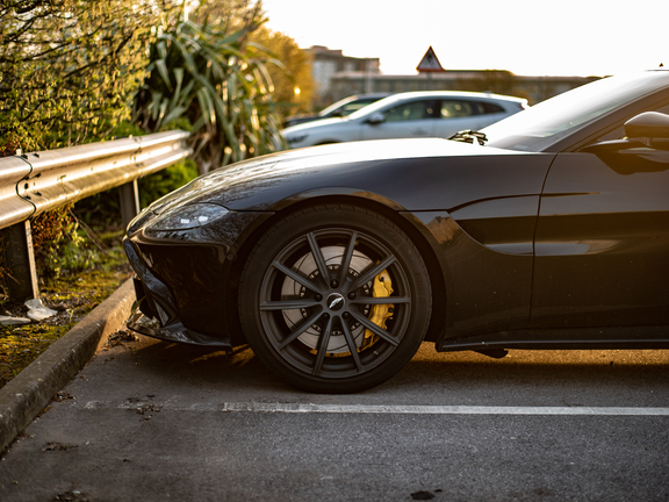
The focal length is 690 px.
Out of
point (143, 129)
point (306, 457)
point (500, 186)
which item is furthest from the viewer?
point (143, 129)

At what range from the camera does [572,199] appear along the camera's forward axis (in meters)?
2.90

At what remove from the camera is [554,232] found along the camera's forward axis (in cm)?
289

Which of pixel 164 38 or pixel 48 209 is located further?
pixel 164 38

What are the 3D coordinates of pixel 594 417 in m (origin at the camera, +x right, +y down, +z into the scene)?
(1.06, 0.68, 2.79)

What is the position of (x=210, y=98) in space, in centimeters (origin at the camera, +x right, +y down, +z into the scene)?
(-159, -197, 887)

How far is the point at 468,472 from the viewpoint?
2.33 meters

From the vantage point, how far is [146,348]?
11.7ft

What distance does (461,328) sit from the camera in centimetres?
294

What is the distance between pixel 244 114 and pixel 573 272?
7.26 m

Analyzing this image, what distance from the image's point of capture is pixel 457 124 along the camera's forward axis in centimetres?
1300

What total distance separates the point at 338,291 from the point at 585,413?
114 cm

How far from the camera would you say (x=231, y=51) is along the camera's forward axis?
9645 millimetres

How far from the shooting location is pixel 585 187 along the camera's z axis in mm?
2897

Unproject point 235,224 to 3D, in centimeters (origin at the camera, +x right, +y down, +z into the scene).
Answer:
(-42, -11, 289)

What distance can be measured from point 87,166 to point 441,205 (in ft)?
8.56

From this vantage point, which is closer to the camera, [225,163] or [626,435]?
[626,435]

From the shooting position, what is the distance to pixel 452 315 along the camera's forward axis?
2.93 meters

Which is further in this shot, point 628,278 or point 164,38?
point 164,38

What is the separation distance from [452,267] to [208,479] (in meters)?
1.30

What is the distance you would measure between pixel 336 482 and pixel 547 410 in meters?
1.07

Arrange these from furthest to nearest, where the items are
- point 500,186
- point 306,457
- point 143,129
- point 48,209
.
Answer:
point 143,129
point 48,209
point 500,186
point 306,457

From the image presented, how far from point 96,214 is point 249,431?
4.56 metres
